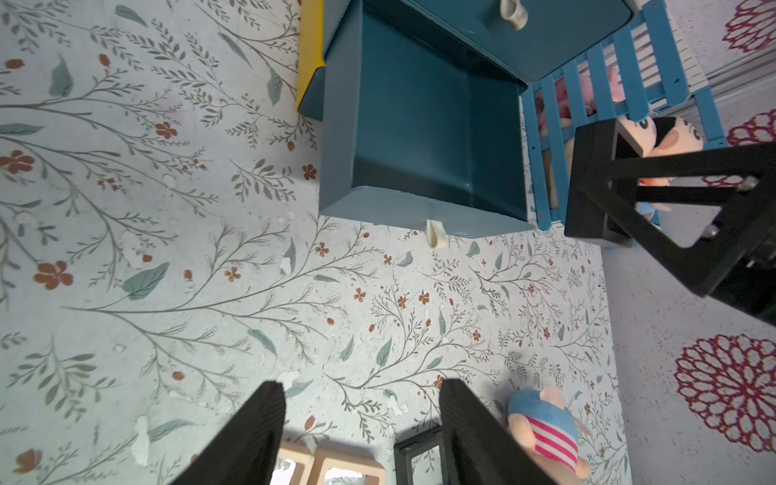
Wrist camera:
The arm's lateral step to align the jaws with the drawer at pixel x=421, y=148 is 2.0 inches to the right.
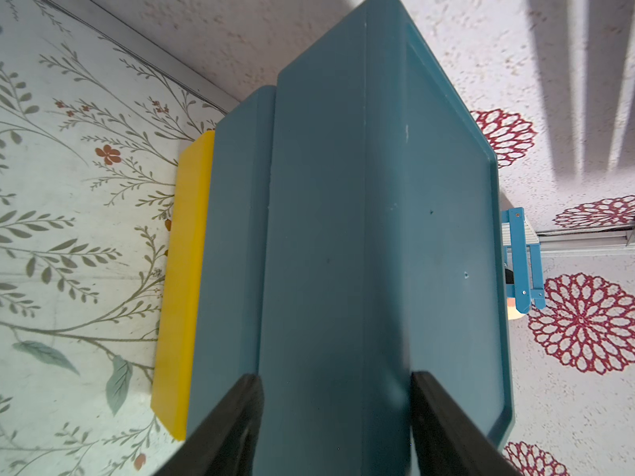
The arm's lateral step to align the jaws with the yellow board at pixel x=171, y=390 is 4.5 inches to the left.
